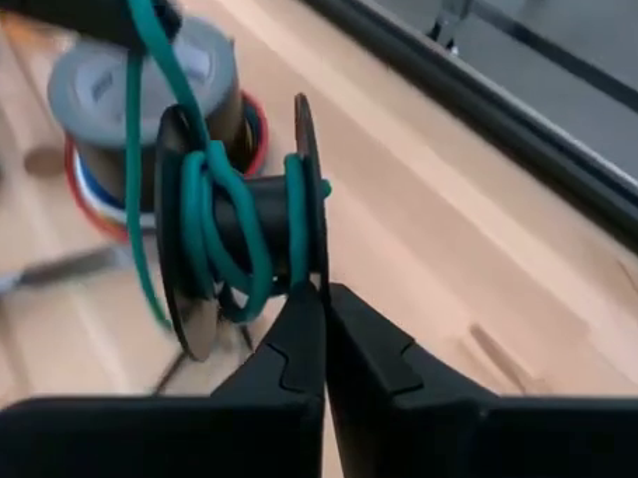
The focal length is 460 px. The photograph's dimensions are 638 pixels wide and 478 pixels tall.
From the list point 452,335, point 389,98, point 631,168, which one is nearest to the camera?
point 452,335

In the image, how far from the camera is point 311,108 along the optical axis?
0.328m

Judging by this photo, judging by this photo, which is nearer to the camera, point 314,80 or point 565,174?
point 565,174

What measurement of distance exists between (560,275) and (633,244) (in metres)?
0.045

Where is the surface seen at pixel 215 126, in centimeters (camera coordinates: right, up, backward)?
(-5.7, 6.2, -24.3)

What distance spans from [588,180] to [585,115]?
133.5 centimetres

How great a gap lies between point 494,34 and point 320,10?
1440 mm

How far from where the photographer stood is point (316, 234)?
10.6cm

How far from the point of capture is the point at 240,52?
1.184 feet

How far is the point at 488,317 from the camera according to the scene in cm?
25.2

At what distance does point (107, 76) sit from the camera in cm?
26.6

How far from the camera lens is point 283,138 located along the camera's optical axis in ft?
1.033

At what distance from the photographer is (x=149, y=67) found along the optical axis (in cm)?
27.4

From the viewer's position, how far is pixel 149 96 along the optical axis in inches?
10.77

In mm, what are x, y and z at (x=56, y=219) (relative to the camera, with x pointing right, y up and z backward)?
(-174, 13, -285)

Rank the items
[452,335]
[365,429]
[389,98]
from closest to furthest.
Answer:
[365,429] < [452,335] < [389,98]

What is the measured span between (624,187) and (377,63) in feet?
0.597

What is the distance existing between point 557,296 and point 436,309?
65 millimetres

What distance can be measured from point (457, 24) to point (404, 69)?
1212mm

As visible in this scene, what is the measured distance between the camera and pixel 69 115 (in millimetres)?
227

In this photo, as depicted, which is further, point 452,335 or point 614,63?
point 614,63

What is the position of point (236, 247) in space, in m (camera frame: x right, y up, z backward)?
(-0.021, -0.002, -0.114)

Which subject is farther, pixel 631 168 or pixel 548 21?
pixel 548 21
